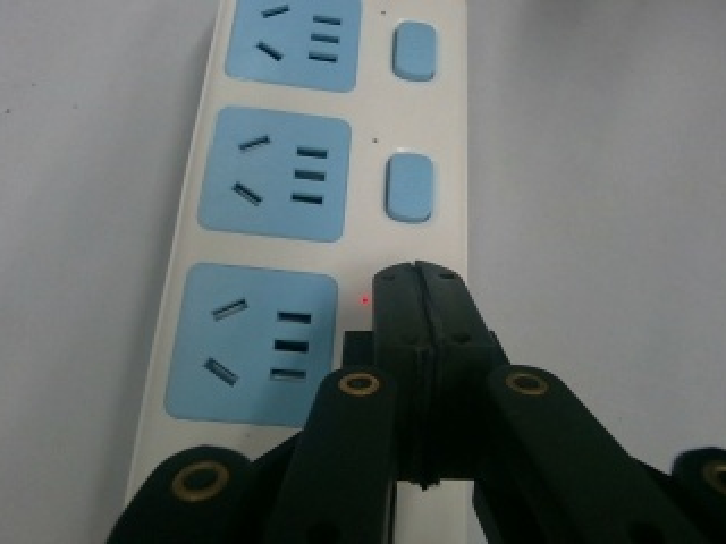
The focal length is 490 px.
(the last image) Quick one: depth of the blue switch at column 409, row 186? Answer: 12.3 cm
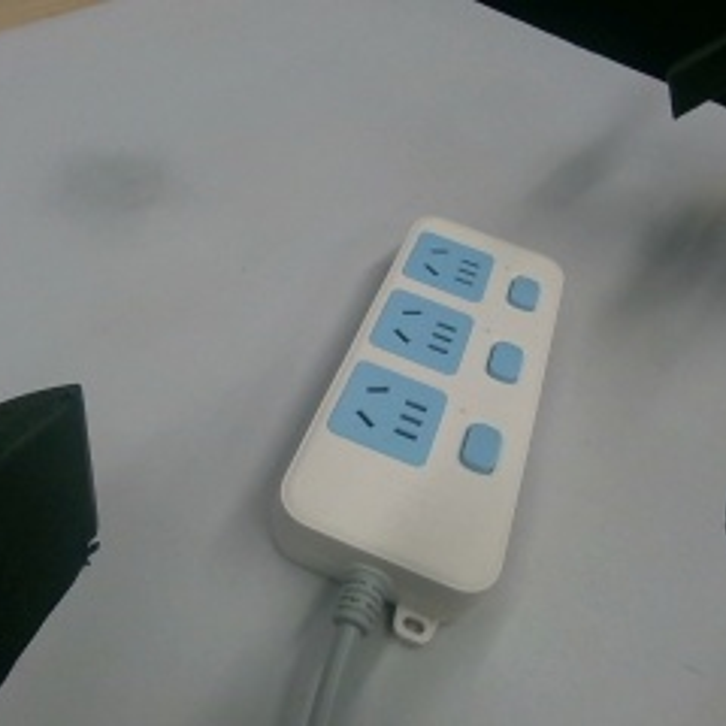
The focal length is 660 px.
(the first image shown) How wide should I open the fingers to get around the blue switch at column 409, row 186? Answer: 1.2 cm
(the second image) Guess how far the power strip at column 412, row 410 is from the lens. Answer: 22.5 cm
